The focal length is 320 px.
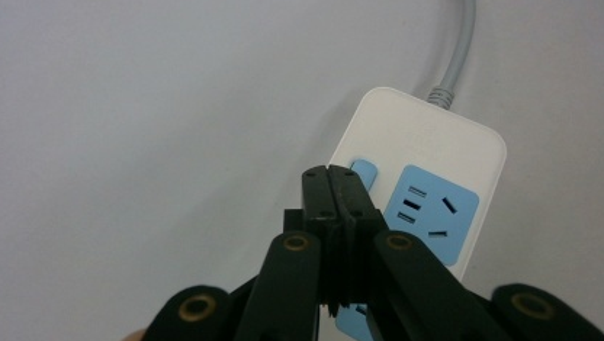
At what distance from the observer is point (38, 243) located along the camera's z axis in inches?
6.78

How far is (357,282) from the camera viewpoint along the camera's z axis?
3.15 inches

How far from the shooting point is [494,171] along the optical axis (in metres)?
0.143

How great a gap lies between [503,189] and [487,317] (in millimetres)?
141

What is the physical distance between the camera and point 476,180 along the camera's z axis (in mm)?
141

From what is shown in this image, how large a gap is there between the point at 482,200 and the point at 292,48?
141 mm

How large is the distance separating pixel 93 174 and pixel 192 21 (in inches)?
4.65

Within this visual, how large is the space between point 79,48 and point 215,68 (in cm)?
9.8

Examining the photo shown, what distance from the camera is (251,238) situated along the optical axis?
6.57 inches

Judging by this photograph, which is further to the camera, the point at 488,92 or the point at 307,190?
the point at 488,92

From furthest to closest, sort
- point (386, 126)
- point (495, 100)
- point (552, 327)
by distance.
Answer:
point (495, 100) → point (386, 126) → point (552, 327)

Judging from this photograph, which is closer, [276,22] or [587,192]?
[587,192]

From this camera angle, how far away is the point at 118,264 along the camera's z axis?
166 mm

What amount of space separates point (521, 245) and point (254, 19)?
0.207 meters

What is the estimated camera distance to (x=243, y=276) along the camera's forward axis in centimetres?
16.1

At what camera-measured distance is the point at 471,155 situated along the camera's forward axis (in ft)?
0.474

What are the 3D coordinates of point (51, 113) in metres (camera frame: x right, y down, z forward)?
(-0.158, -0.036, 0.197)

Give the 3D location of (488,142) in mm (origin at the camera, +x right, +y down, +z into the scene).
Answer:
(87, -13, 147)

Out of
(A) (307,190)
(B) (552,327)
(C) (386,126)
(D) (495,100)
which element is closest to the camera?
(B) (552,327)

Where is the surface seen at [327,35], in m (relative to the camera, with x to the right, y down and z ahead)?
(0.016, -0.088, 0.204)

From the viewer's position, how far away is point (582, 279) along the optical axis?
0.152 meters

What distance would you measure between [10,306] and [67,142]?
9.2 cm

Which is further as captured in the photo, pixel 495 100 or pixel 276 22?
pixel 276 22
